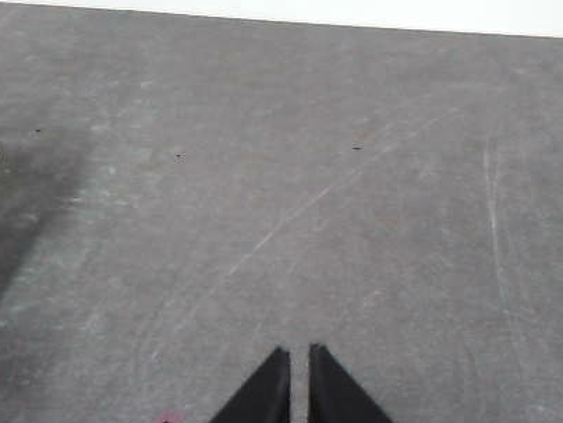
Between the point at column 177, row 263 and the point at column 500, row 67, the more distant from the lens is the point at column 500, row 67.
Between the point at column 153, row 402 and the point at column 167, row 133, the more distant from the lens is the point at column 167, row 133.
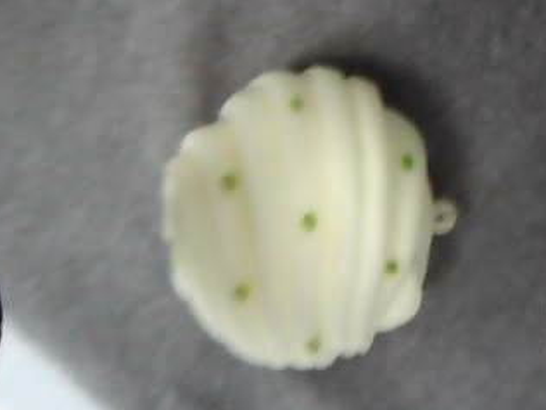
Between the point at column 372, row 398 and the point at column 356, row 289, the more distant from the lens is the point at column 372, row 398.
